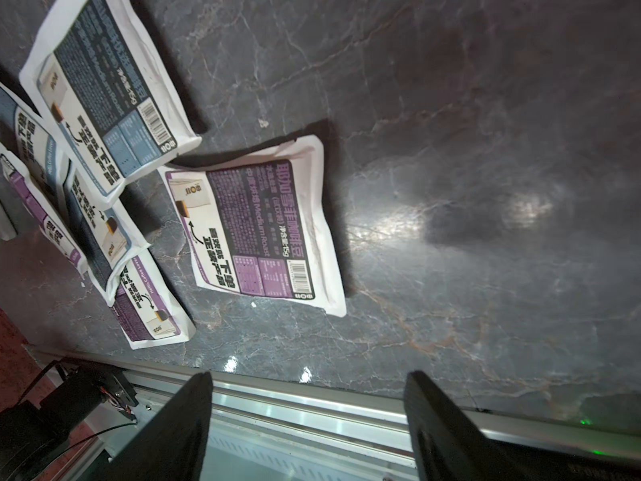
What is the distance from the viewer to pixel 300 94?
126mm

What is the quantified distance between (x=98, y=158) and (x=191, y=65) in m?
0.10

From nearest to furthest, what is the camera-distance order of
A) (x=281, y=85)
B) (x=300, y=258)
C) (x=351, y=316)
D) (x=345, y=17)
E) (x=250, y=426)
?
(x=345, y=17) < (x=281, y=85) < (x=300, y=258) < (x=351, y=316) < (x=250, y=426)

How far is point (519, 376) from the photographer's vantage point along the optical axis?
0.15m

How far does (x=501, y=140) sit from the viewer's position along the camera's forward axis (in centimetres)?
10.8

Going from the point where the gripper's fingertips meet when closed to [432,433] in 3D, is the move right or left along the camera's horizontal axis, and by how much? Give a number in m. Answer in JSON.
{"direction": "right", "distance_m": 0.036}

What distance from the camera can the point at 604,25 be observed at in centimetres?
8.6

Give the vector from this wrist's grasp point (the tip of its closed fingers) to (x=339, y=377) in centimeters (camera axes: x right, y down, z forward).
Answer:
(1.9, 4.8, 11.1)

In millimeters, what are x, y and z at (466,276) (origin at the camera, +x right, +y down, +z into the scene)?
(71, 16, 137)

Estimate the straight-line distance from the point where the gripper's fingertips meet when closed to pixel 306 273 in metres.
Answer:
0.07

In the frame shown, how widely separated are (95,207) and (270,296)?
154 mm

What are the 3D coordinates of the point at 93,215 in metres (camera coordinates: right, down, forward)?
(-0.185, -0.019, 0.207)

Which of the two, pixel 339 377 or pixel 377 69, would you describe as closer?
pixel 377 69

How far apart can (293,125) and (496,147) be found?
0.09 meters

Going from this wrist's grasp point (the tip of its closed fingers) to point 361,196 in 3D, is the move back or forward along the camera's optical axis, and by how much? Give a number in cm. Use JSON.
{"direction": "forward", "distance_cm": 4.2}

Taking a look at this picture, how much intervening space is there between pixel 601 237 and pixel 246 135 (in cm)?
16.3

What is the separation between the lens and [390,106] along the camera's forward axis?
0.12 m

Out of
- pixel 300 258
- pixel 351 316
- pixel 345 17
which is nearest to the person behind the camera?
pixel 345 17

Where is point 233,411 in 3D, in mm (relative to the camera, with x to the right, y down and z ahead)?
(-98, 178, 299)

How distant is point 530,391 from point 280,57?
205 mm

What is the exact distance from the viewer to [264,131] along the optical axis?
0.14 m

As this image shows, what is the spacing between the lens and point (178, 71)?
0.464 feet

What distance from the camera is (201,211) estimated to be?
166 millimetres

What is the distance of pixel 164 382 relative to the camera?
33.9cm

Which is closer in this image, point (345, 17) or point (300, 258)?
point (345, 17)

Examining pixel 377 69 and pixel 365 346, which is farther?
pixel 365 346

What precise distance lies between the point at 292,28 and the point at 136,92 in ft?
0.31
